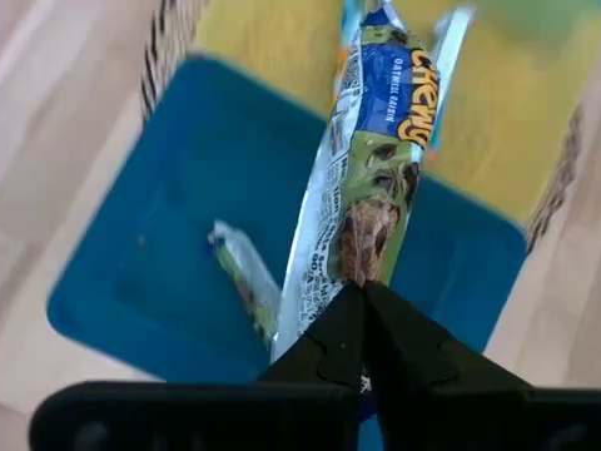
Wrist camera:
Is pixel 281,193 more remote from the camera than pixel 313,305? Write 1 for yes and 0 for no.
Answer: 1
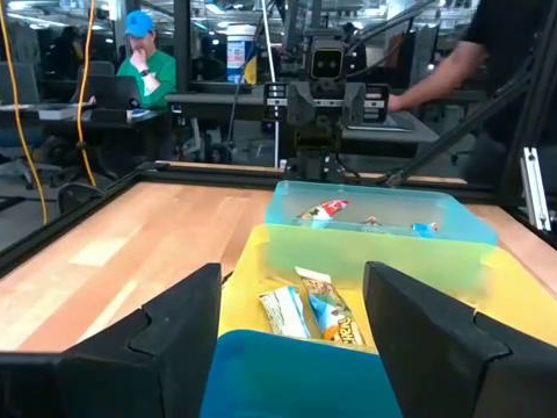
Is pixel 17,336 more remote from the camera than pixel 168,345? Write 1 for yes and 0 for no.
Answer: 1
